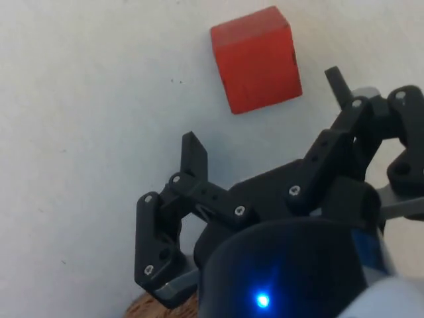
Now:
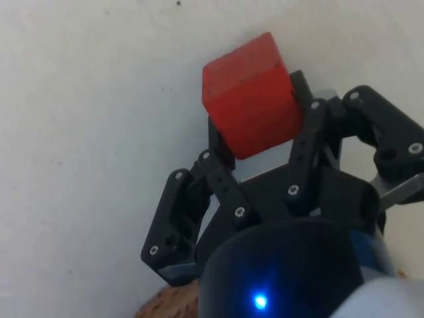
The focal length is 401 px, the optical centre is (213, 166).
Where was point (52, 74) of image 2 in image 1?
[63, 61]
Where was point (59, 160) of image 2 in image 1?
[63, 148]
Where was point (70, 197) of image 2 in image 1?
[71, 186]
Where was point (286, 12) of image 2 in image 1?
[297, 13]
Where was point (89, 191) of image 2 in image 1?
[91, 181]
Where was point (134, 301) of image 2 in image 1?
[126, 294]
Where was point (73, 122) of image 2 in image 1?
[81, 110]
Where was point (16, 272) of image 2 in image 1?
[9, 261]
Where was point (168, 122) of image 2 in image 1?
[175, 116]
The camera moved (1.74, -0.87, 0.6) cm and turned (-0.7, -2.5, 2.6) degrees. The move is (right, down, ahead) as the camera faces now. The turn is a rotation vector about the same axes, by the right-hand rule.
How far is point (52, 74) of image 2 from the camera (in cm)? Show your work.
In image 1: (63, 61)
Lens distortion: small
Corrected for the turn = (63, 61) rotated by (0.7, 2.5, -2.6) degrees = (78, 64)
Parallax in x = 78 - 52 = 26 px
Pixels from centre = 78 - 213 = -135 px
Depth = (focal length * move right - pixels from centre * move ahead) / parallax = (401 * 1.74 - (-135) * 0.6) / 26 = (697.74 - (-81)) / 26 = 778.74 / 26 = 30.0 cm
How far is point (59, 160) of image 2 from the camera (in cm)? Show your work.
In image 1: (63, 148)
Lens distortion: small
Corrected for the turn = (63, 148) rotated by (0.7, 2.5, -2.6) degrees = (82, 150)
Parallax in x = 82 - 59 = 23 px
Pixels from centre = 82 - 213 = -131 px
Depth = (focal length * move right - pixels from centre * move ahead) / parallax = (401 * 1.74 - (-131) * 0.6) / 23 = (697.74 - (-78.6)) / 23 = 776.34 / 23 = 33.8 cm
